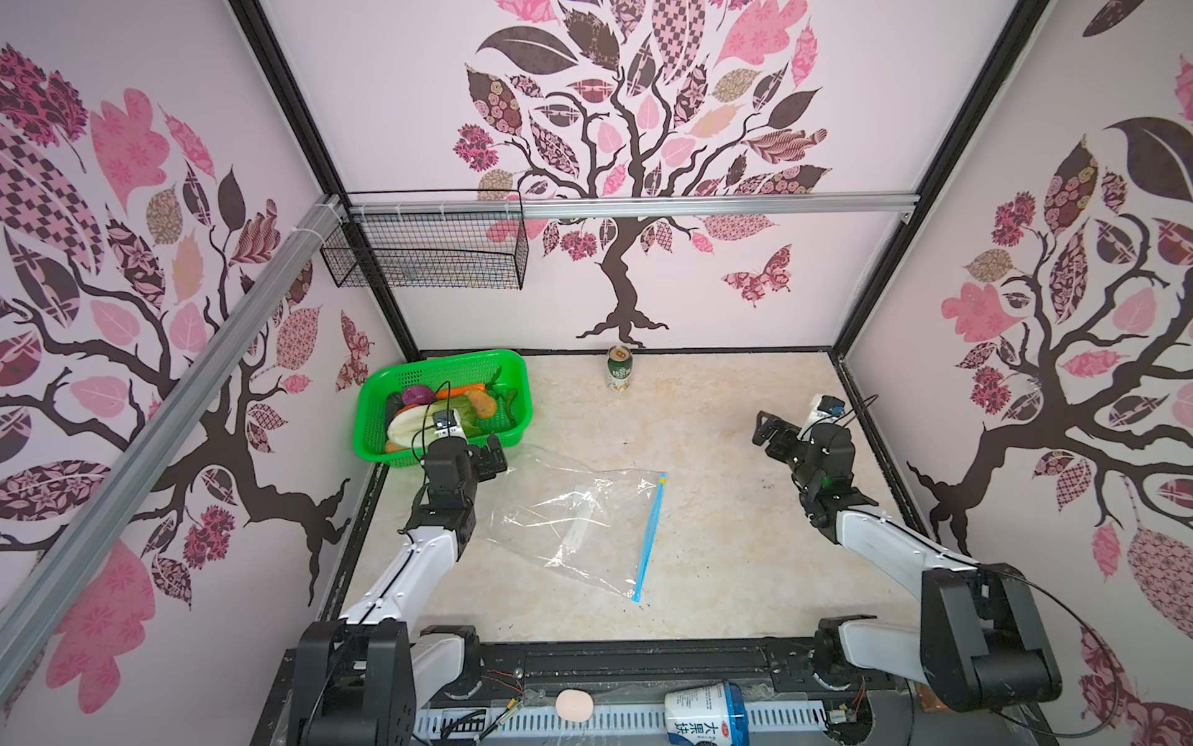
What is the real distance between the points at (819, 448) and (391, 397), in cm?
93.3
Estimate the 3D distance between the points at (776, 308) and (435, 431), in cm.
90.2
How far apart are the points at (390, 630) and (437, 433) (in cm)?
36.9
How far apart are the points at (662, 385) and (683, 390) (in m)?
0.05
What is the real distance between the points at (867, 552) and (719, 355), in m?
0.73
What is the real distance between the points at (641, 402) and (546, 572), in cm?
46.3
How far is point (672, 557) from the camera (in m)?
0.89
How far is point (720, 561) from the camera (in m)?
0.88
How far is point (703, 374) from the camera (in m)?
1.19
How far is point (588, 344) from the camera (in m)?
1.25
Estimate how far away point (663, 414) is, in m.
1.11
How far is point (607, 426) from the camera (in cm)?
108.9
